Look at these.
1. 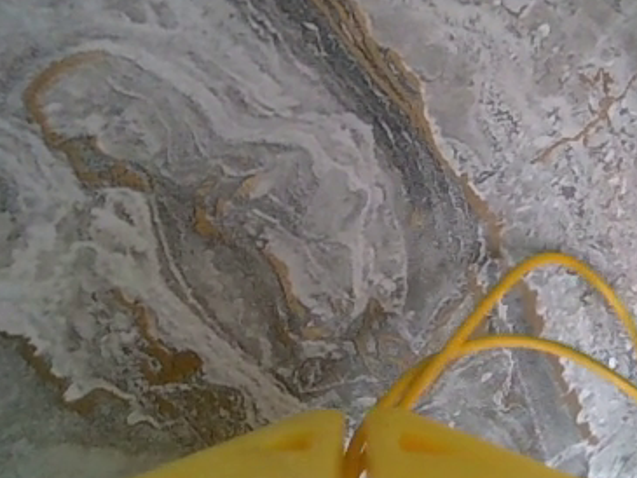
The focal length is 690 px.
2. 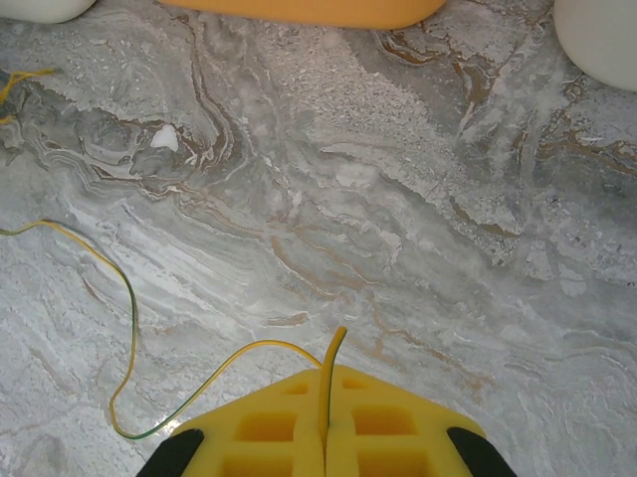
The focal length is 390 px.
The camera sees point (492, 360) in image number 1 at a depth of 11.8 centimetres.
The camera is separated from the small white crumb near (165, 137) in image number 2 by 26.1 centimetres.
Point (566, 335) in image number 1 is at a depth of 12.6 centimetres.
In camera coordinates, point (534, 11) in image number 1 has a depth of 10.0 centimetres.
